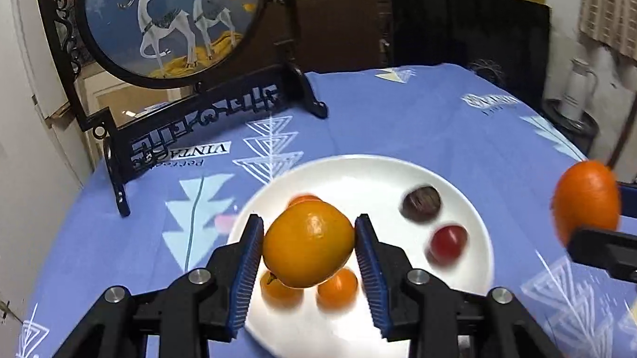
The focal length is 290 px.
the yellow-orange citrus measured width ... 3.8 cm
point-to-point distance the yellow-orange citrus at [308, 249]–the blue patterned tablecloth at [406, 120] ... 42.5 cm
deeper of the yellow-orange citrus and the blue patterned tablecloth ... The blue patterned tablecloth
